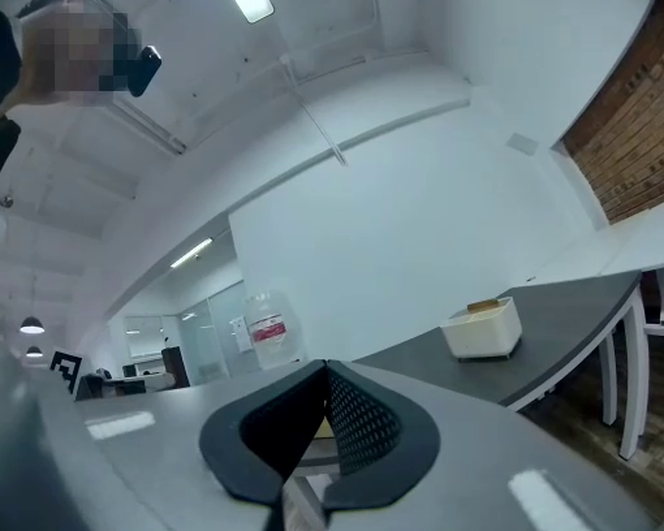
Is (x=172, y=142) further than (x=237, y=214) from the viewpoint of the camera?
Yes

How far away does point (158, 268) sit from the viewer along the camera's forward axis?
1.70m

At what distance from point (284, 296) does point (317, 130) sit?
122.9 centimetres

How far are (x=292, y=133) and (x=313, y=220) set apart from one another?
796 mm

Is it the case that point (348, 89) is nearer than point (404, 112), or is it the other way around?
point (404, 112)

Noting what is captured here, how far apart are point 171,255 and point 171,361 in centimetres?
102.8

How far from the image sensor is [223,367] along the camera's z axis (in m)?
3.48

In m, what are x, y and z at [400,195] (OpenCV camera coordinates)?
(0.417, -0.426, 1.141)

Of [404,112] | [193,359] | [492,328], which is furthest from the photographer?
[193,359]

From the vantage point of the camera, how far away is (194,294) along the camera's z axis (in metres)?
3.83

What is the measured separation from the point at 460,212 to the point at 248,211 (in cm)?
145.7

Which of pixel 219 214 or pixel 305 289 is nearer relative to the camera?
pixel 305 289

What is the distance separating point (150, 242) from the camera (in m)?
1.69

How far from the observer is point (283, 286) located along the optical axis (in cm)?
124.6

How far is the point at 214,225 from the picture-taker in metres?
1.54

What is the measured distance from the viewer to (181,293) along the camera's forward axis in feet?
12.87

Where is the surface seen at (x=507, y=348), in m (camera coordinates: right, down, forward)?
(0.418, 0.194, 0.359)

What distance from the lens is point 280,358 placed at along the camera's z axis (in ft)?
2.93

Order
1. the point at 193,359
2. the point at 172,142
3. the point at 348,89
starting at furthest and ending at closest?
the point at 193,359 > the point at 172,142 > the point at 348,89

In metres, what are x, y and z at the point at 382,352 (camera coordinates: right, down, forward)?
(0.270, 0.464, 0.990)

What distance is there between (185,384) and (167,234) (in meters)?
1.50

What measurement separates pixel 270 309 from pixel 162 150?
242.1 centimetres

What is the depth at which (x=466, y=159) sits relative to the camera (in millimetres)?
1062
